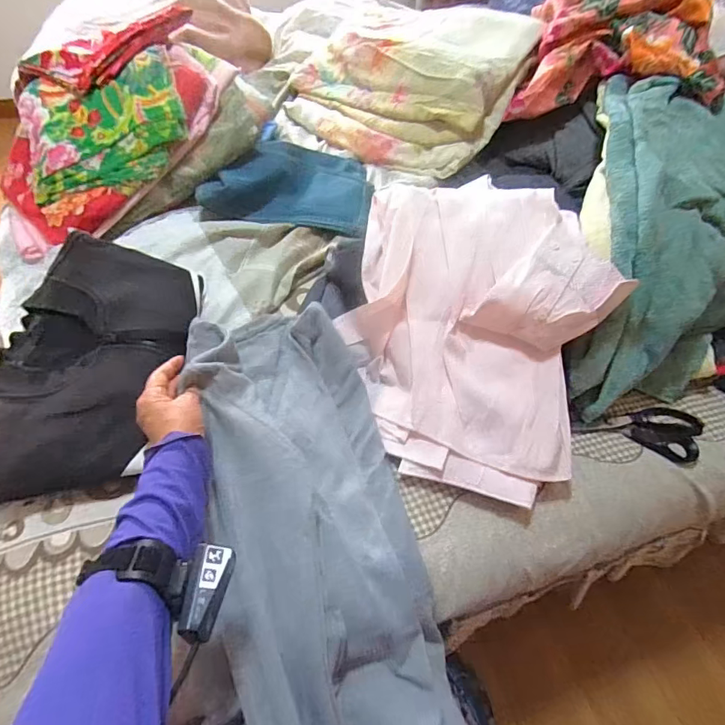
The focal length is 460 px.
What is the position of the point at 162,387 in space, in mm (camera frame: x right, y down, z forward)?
(-232, 29, 539)

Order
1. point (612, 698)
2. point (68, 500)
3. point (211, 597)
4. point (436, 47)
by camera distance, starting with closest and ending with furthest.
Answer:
point (211, 597) < point (68, 500) < point (612, 698) < point (436, 47)

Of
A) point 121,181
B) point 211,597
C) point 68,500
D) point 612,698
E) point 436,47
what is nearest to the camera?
point 211,597

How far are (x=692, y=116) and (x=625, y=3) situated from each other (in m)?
0.227

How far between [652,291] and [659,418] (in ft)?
0.626

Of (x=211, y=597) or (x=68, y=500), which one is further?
(x=68, y=500)

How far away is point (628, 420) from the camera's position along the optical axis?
657 mm

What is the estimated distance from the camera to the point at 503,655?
87.2 cm

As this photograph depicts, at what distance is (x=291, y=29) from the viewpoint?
50.14 inches

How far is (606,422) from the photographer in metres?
0.653

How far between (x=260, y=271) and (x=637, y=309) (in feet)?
1.778

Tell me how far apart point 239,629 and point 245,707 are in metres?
0.065

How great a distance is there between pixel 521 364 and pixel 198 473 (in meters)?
0.392

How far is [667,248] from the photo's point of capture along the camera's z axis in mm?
588

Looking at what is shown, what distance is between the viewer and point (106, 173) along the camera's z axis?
769 mm

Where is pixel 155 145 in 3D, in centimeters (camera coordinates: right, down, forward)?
(-34.9, -36.5, 78.0)

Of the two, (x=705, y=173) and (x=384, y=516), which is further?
(x=705, y=173)

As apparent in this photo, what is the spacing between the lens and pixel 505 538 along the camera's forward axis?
55.3 cm

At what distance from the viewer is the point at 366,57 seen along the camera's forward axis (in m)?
1.004

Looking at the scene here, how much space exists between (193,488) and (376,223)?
421 mm

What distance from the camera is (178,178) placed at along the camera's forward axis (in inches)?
31.78

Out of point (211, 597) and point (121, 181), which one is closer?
point (211, 597)

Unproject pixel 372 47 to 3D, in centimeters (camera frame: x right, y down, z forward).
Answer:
(2.2, -67.5, 99.2)
